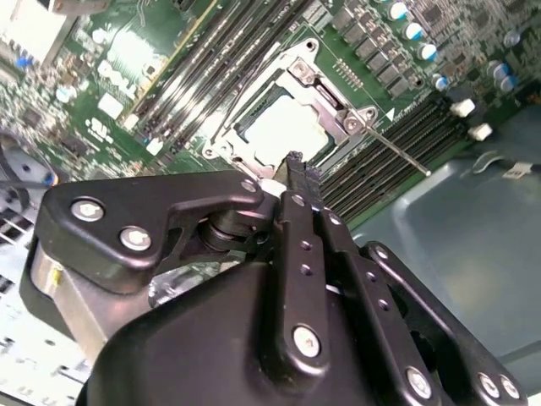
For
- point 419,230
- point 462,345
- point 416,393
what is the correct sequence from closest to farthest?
point 416,393, point 462,345, point 419,230

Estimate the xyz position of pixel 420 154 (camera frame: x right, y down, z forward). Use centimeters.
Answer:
(10.0, -3.1, 22.2)

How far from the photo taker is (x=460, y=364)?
82 mm

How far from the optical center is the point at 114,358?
0.05 meters

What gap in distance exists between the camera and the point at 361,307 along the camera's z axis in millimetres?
81

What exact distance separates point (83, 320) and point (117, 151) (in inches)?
7.53

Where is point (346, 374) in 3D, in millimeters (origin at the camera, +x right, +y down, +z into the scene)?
(16, 35, 68)

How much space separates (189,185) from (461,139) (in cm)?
19.2

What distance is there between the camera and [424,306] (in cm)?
9.9

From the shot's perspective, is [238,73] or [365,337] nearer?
[365,337]

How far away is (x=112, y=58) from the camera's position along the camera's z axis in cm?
20.2

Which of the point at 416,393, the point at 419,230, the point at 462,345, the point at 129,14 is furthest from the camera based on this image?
the point at 419,230

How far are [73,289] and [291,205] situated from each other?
67 millimetres

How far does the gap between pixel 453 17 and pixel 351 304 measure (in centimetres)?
17.8

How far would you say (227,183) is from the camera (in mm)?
108

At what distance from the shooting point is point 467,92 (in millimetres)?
191

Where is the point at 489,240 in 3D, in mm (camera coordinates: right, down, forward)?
(112, 20, 170)

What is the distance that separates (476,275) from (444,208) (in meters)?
0.06

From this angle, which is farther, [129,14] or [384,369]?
[129,14]

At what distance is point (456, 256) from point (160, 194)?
0.528 ft

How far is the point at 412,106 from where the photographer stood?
20.8 centimetres

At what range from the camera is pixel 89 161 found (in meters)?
0.24

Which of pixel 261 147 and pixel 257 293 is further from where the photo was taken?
pixel 261 147
